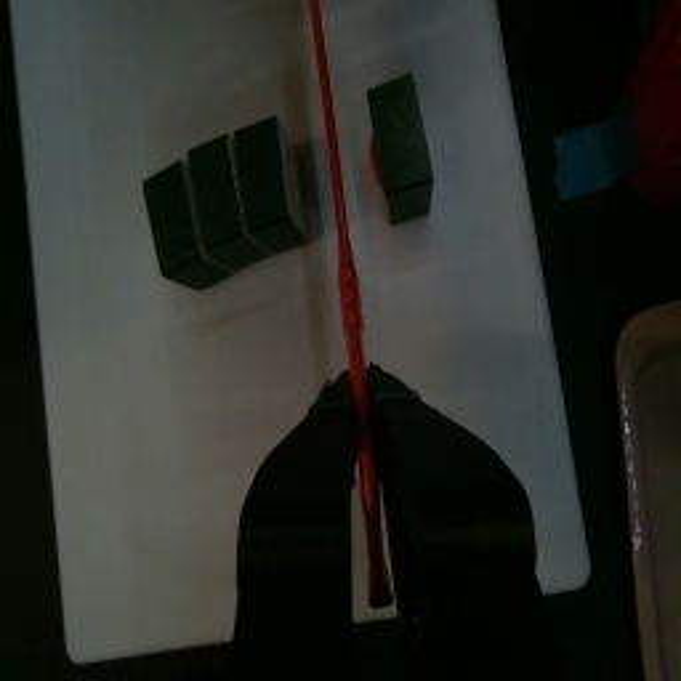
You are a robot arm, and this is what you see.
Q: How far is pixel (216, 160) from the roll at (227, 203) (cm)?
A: 1.5
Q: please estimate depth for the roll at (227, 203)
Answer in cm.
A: 17.7
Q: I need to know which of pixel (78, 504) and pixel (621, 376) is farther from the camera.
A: pixel (78, 504)
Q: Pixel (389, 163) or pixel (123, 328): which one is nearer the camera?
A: pixel (389, 163)
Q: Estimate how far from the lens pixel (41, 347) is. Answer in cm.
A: 24.1
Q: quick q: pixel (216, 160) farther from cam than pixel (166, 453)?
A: no
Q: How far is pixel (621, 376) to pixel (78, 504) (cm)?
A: 28.4
